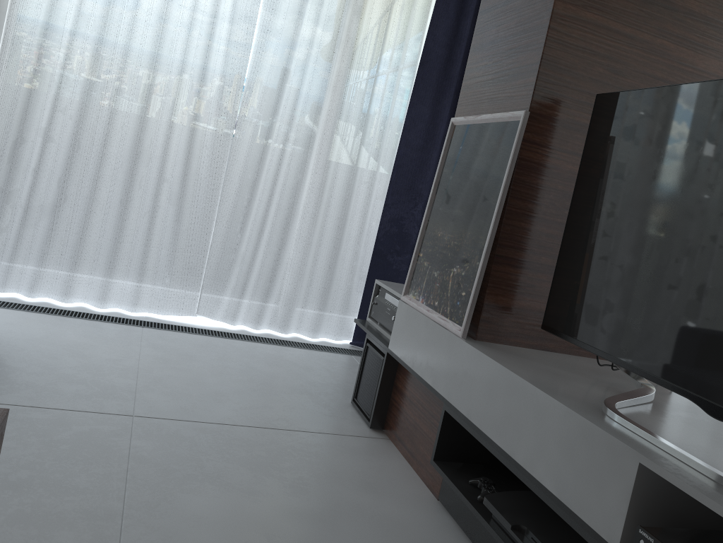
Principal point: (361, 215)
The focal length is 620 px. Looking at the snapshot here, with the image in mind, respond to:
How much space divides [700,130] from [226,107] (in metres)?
2.35

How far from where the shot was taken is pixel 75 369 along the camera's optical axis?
7.51 feet

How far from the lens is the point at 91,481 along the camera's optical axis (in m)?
1.58

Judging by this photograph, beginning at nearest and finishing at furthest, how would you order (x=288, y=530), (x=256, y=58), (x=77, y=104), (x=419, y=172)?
(x=288, y=530), (x=77, y=104), (x=256, y=58), (x=419, y=172)

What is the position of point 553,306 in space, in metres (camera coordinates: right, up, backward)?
(0.55, -0.26, -1.80)

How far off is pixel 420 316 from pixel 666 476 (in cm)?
110

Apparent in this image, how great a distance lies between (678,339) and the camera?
138 centimetres

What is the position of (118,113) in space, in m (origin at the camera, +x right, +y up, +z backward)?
(-1.20, 0.50, -3.07)

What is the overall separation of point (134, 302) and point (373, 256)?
1.30 m

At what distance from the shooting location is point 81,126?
2995 millimetres

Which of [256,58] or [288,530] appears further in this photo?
[256,58]

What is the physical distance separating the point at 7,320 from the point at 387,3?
94.8 inches

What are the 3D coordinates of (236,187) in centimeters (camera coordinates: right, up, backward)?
(-66, 15, -331)

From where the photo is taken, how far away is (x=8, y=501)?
1.42 m

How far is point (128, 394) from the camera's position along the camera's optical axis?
2.17 meters

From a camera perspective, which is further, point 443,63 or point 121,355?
point 443,63

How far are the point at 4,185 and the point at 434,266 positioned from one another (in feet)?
6.86

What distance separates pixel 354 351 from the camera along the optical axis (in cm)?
343

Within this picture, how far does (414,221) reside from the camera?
356 centimetres

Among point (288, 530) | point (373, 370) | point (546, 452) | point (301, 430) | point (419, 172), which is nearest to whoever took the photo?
point (546, 452)

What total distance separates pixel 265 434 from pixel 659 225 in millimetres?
1392

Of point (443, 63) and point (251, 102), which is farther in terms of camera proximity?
point (443, 63)

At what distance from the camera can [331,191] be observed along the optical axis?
3479 millimetres
